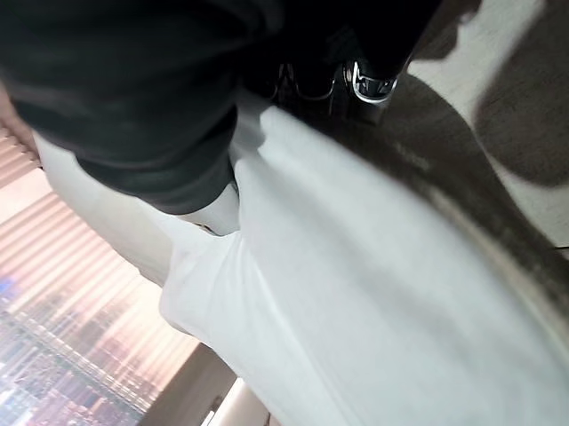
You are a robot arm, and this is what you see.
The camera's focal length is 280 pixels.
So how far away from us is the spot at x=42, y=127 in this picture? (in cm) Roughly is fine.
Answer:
approximately 8 centimeters
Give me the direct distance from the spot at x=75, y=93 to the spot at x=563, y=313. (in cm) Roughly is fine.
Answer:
approximately 15 centimeters
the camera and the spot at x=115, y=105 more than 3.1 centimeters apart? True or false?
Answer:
true
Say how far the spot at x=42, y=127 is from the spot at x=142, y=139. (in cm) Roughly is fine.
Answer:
approximately 3 centimeters
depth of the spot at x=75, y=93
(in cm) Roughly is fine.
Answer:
approximately 7 centimeters
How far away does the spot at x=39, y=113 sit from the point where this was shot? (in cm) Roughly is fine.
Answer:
approximately 8 centimeters
